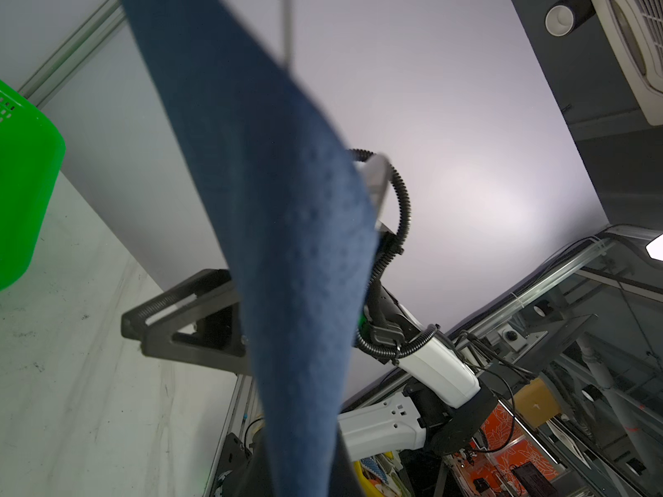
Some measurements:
Q: What's the z-distance of the point at x=507, y=305 from the camera? Answer in a sentence.
A: From the lens, the point at x=507, y=305 is about 74.6 cm away.
Q: Quick one: depth of the point at x=416, y=78? Answer in a sentence.
A: Relative to the camera, the point at x=416, y=78 sits at a depth of 61.9 cm.
Q: Is the point at x=52, y=326 farther from the camera than the point at x=466, y=329, or is it the other way around? Answer in a sentence.
A: Given the point at x=52, y=326 and the point at x=466, y=329, the farther one from the lens is the point at x=466, y=329.
Q: Looking at this photo, is the point at x=89, y=235 farther from the camera than the point at x=502, y=179? Yes or no?
A: no
